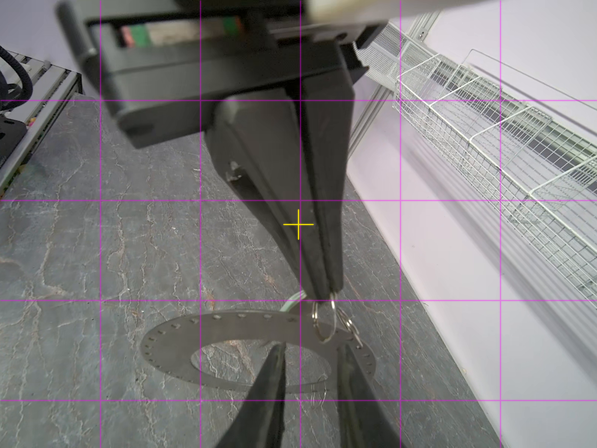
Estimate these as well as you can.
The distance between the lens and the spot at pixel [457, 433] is 39.5 cm.
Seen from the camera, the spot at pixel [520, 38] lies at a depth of 46.1 cm.
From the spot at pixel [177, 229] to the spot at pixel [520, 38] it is 72.0 cm.
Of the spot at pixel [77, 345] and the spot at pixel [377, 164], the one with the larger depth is the spot at pixel [377, 164].
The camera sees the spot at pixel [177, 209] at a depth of 44.6 cm.
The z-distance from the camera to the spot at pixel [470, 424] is 41.6 cm.
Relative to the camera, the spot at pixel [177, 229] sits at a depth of 41.9 cm.
